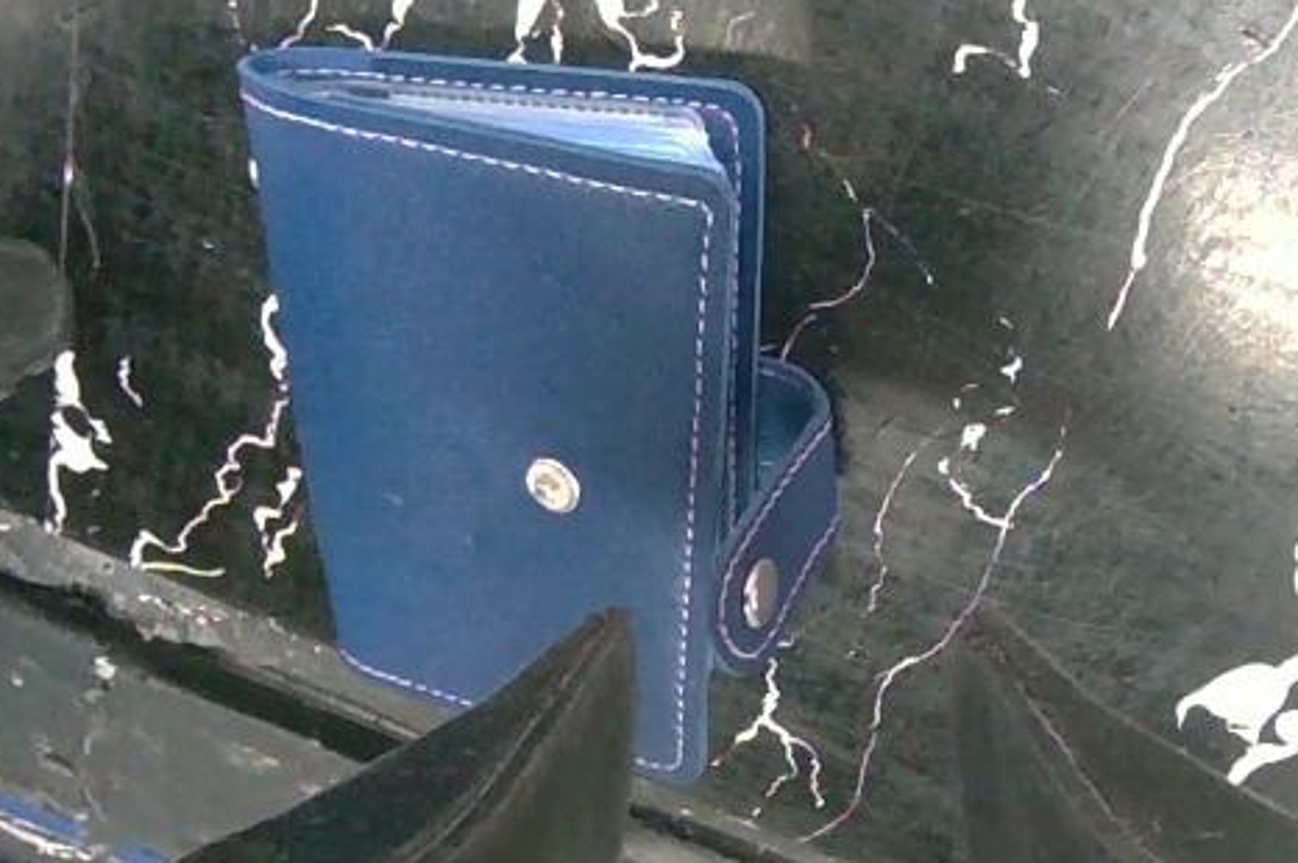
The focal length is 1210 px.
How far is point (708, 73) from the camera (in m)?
0.168
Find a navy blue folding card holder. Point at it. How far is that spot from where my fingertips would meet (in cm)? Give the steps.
Where the fingertips would meet: at (791, 632), depth ≈ 14.9 cm
Navy blue folding card holder: at (572, 463), depth ≈ 17.4 cm
Forward = object depth − fingertip depth = 17.4 − 14.9 = 2.5 cm
Right of the fingertips ≈ -3.2 cm
Down from the fingertips ≈ -2.1 cm
Straight-line distance = √(forward² + right² + down²) = √(2.5² + (-3.2)² + (-2.1)²) = 4.6 cm
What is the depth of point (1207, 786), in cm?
9.1
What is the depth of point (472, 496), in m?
0.185
